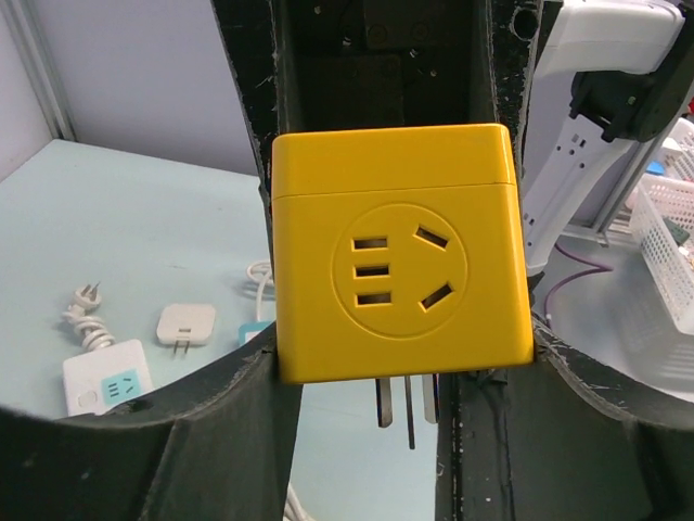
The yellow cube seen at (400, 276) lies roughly 4 centimeters from the fingertips.
